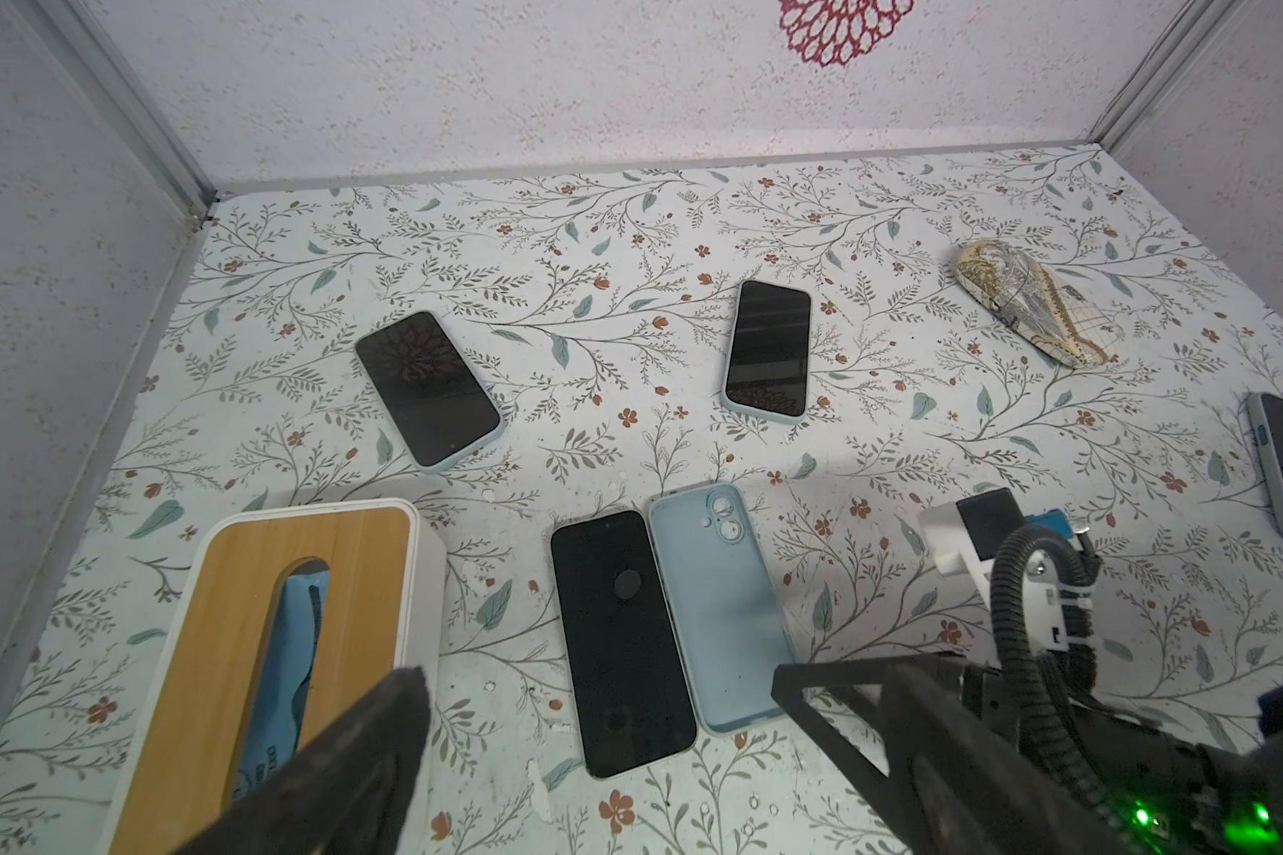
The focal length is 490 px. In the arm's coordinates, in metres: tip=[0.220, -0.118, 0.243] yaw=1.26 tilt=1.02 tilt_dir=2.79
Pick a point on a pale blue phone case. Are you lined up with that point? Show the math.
Pale blue phone case: pixel (718, 603)
Going straight down, the gripper lands at: (636, 721)
Error right in the image ≈ 0.054 m
Error up in the image ≈ 0.066 m
Image right, in the arm's axes = (cos(yaw), sin(yaw)) = (cos(1.26), sin(1.26)) = (0.306, 0.952)
Image up, in the arm's axes = (-sin(yaw), cos(yaw)) = (-0.952, 0.306)
Move = error right × image right + error up × image up = 0.054 × (0.306, 0.952) + 0.066 × (-0.952, 0.306) = (-0.046, 0.072) m
New position = tip + move = (0.220, -0.118) + (-0.046, 0.072) = (0.174, -0.046) m
Distance to move = √((-0.046)² + 0.072²) = 0.085 m
Lined up (within 0.02 m)? 0.085 ≥ 0.02, so no
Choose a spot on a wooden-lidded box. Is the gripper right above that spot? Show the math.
Wooden-lidded box: pixel (315, 587)
Going straight down, the gripper lands at: (636, 721)
Error right in the image ≈ -0.184 m
Error up in the image ≈ 0.061 m
Image right, in the arm's axes = (cos(yaw), sin(yaw)) = (cos(1.26), sin(1.26)) = (0.306, 0.952)
Image up, in the arm's axes = (-sin(yaw), cos(yaw)) = (-0.952, 0.306)
Move = error right × image right + error up × image up = -0.184 × (0.306, 0.952) + 0.061 × (-0.952, 0.306) = (-0.114, -0.157) m
New position = tip + move = (0.220, -0.118) + (-0.114, -0.157) = (0.106, -0.275) m
Distance to move = √((-0.114)² + (-0.157)²) = 0.194 m
Lined up (within 0.02 m)? 0.194 ≥ 0.02, so no
